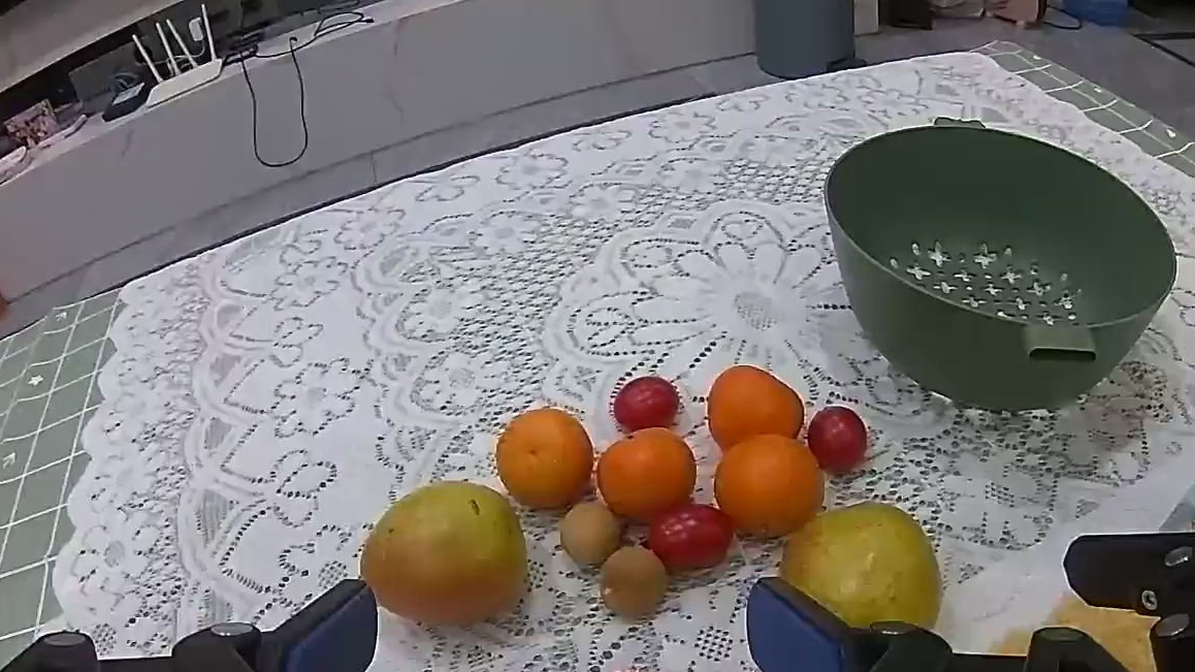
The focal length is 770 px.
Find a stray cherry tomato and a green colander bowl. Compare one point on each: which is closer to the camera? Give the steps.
Stray cherry tomato: pixel (690, 537), depth ~ 31.6 cm
Green colander bowl: pixel (1006, 270), depth ~ 42.9 cm
Compare the depths: 31.6 < 42.9
Closer to the camera: stray cherry tomato
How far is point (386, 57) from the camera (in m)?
1.63
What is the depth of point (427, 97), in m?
1.72
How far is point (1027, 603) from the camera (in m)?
0.28
